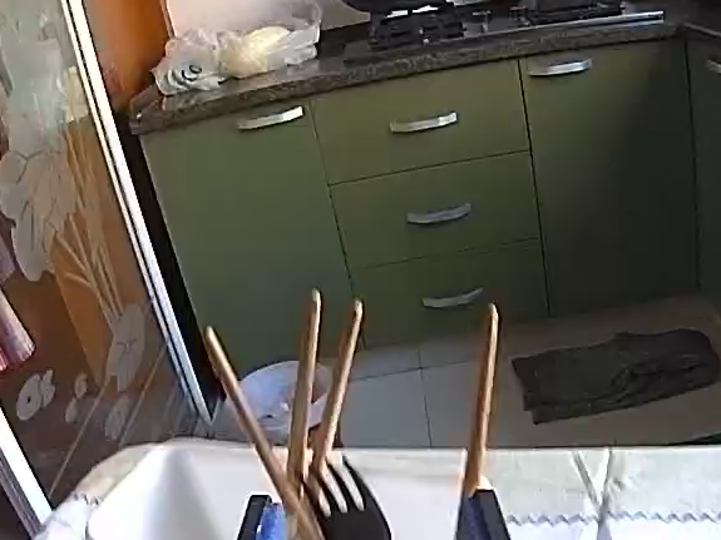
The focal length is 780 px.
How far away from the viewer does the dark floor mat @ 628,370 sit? The dark floor mat @ 628,370 has a depth from the camera of 177.4 cm.
